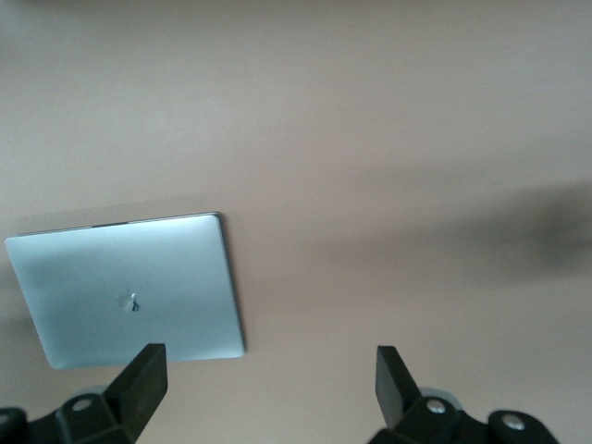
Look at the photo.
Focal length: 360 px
Which one's nearer, point [510, 273] or point [527, 37]?
point [527, 37]
How far off is point [327, 38] from whoever took this picture? I need it in cm. Number only.
41.2
depth of point [204, 105]
I need it in cm. Number only.
43.9
Estimate, in the real 3D scene, the distance from point [44, 59] to point [510, 273]. I need it in cm. Number only.
64.8
Measure how far point [327, 38] and point [496, 70] are from each other. I need it in cm. Number only.
19.7
